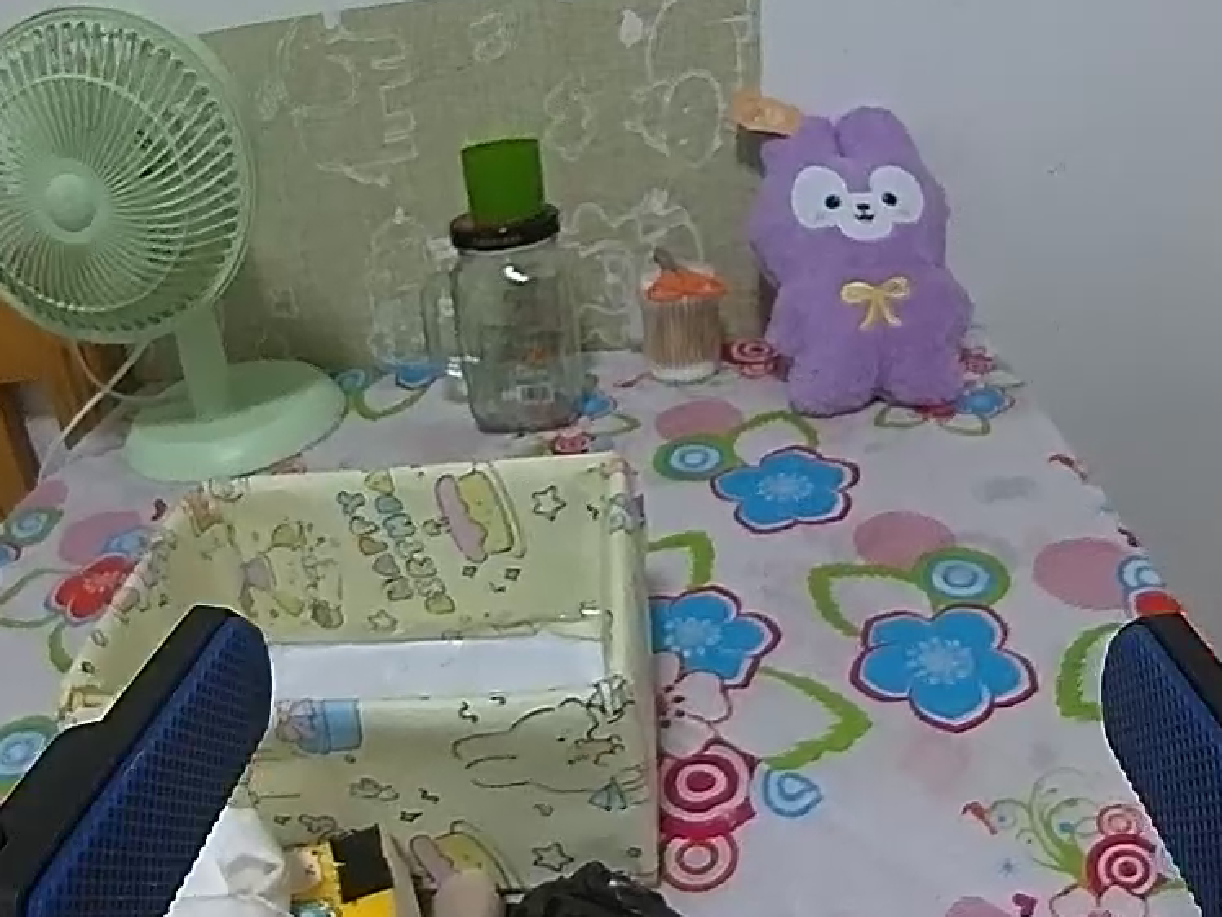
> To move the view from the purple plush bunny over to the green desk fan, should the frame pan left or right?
Left.
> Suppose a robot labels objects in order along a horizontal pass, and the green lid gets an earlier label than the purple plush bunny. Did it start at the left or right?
Left.
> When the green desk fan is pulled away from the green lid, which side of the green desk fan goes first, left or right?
Left.
